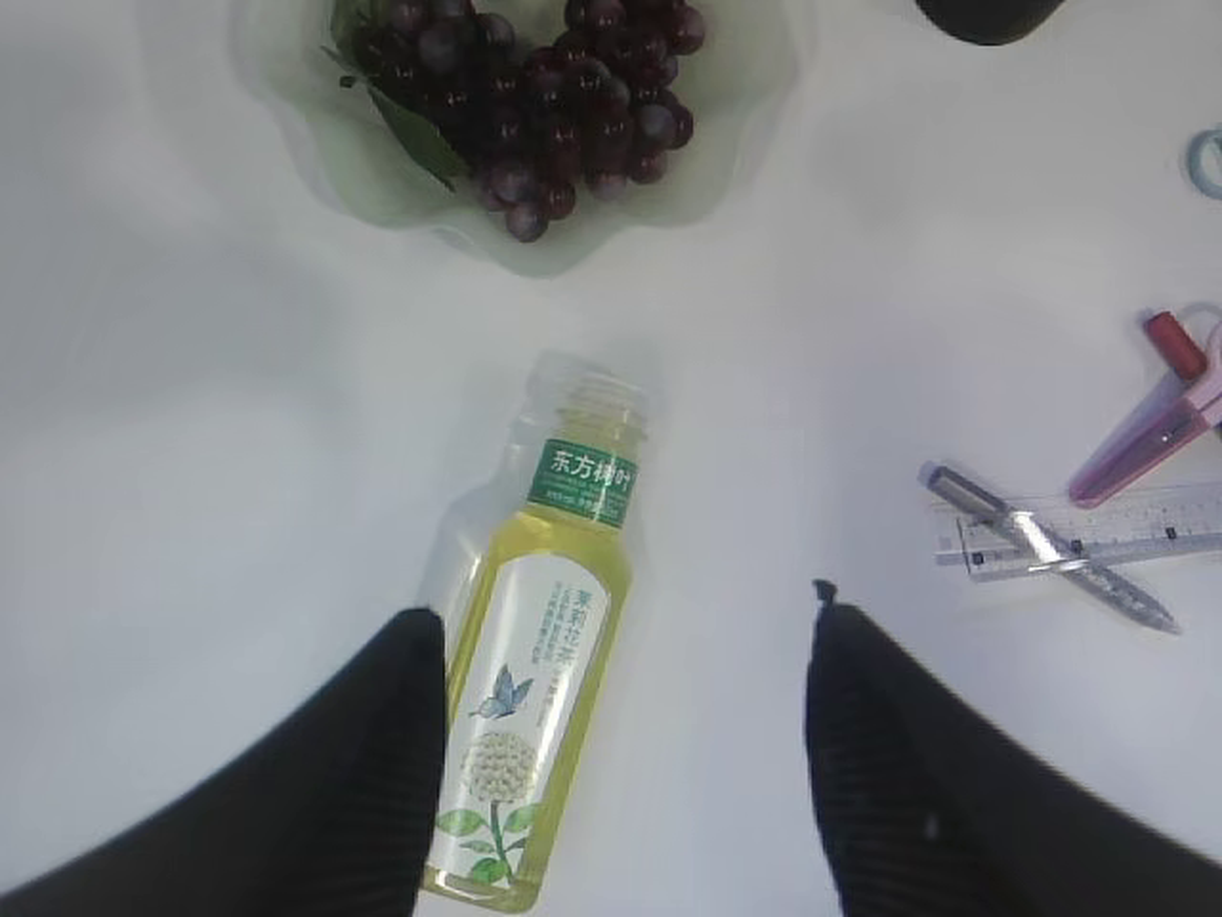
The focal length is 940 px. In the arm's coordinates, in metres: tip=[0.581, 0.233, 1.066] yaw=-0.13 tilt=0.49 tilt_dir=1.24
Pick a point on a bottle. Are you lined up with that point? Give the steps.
Bottle: at (537, 635)
Where the gripper would land: (554, 583)
Error right in the picture ~ -0.007 m
Error up in the picture ~ -0.019 m
Picture right, in the arm's axes = (cos(yaw), sin(yaw)) = (cos(-0.13), sin(-0.13)) = (0.992, -0.130)
Picture up, in the arm's axes = (-sin(yaw), cos(yaw)) = (0.130, 0.992)
Move = error right * picture right + error up * picture up = -0.007 * (0.992, -0.130) + (-0.019) * (0.130, 0.992) = (-0.009, -0.018) m
New position = tip + move = (0.581, 0.233) + (-0.009, -0.018) = (0.572, 0.215) m
Length of the move = sqrt((-0.009)**2 + (-0.018)**2) = 0.02012 m
Lined up (within 0.02 m)? 0.02012 >= 0.02, so no
